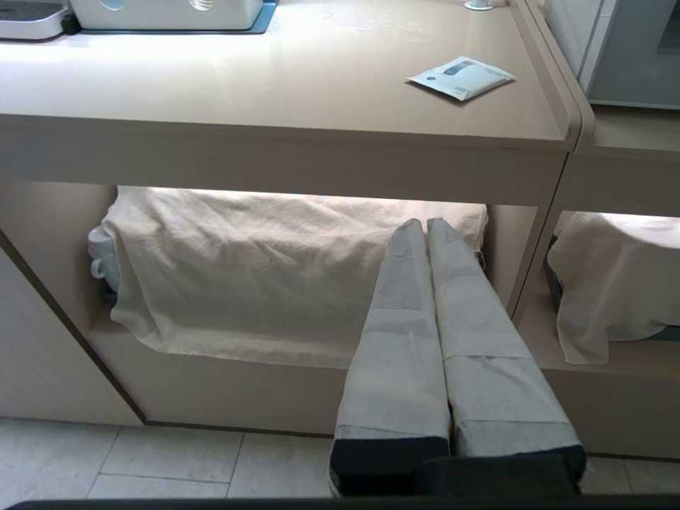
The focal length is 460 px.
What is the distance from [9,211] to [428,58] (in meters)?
0.69

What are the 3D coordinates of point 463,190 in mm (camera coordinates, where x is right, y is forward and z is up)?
(160, 586, 84)

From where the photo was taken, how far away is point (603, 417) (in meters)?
0.96

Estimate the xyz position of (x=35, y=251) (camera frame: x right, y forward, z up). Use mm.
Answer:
(-516, 836, 6)

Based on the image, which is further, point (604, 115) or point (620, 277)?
point (620, 277)

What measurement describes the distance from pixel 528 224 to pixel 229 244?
547 mm

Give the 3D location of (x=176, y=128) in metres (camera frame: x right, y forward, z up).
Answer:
(-0.195, 0.578, 0.152)

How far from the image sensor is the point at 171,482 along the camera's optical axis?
115.8 centimetres

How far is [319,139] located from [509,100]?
0.25m

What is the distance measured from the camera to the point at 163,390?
109.7 centimetres

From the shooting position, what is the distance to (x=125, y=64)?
27.63 inches

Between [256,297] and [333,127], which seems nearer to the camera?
[333,127]

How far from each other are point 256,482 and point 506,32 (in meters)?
1.12

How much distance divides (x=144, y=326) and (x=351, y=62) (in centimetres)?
65.7

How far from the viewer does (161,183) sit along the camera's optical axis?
2.126ft

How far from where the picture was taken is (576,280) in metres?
0.89

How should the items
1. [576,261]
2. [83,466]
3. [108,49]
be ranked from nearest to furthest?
[108,49] < [576,261] < [83,466]

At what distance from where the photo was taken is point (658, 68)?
0.51 m

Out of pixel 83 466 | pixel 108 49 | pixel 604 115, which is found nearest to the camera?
pixel 604 115

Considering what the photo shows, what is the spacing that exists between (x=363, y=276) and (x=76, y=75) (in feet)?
1.75

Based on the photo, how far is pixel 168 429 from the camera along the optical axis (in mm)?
1247

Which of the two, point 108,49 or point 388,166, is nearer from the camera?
point 388,166

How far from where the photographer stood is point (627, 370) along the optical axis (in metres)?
0.84
